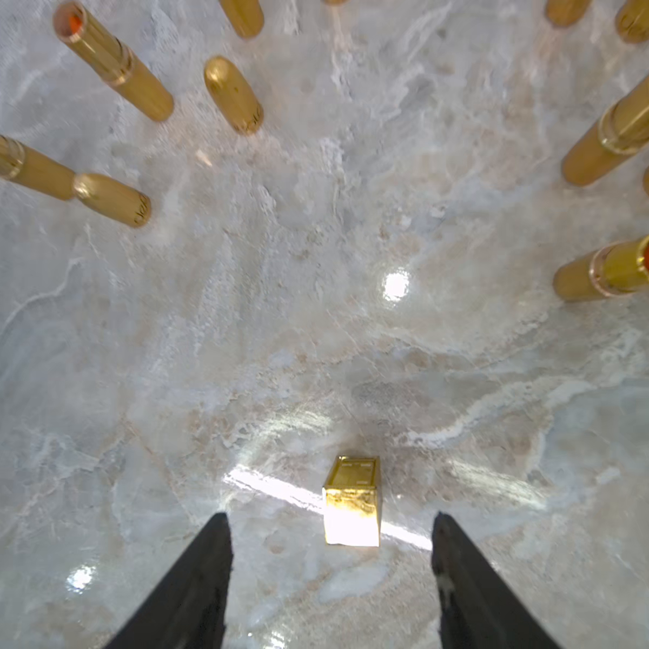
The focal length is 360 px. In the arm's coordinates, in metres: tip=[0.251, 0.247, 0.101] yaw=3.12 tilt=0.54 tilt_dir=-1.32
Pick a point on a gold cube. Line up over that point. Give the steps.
Gold cube: at (350, 490)
Where the gripper would land: (367, 442)
Offset right in the image ≈ -0.003 m
Offset up in the image ≈ -0.008 m
Image right, in the arm's axes = (cos(yaw), sin(yaw)) = (cos(3.12), sin(3.12)) = (-1.000, 0.022)
Image up, in the arm's axes = (-sin(yaw), cos(yaw)) = (-0.022, -1.000)
Move = offset right × image right + offset up × image up = -0.003 × (-1.000, 0.022) + (-0.008) × (-0.022, -1.000) = (0.003, 0.008) m
Goal = tip + move = (0.251, 0.247) + (0.003, 0.008) = (0.254, 0.255) m
Length of the move = √(0.003² + 0.008²) = 0.009 m
Already lined up (within 0.02 m)? 0.009 < 0.02, so yes
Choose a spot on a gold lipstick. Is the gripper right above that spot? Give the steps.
Gold lipstick: at (101, 50)
Where the gripper would land: (367, 442)
Offset right in the image ≈ -0.112 m
Offset up in the image ≈ 0.166 m
Image right, in the arm's axes = (cos(yaw), sin(yaw)) = (cos(3.12), sin(3.12)) = (-1.000, 0.022)
Image up, in the arm's axes = (-sin(yaw), cos(yaw)) = (-0.022, -1.000)
Move = offset right × image right + offset up × image up = -0.112 × (-1.000, 0.022) + 0.166 × (-0.022, -1.000) = (0.108, -0.168) m
Goal = tip + move = (0.251, 0.247) + (0.108, -0.168) = (0.359, 0.079) m
Length of the move = √(0.108² + (-0.168)²) = 0.200 m
Lined up (within 0.02 m)? 0.200 ≥ 0.02, so no
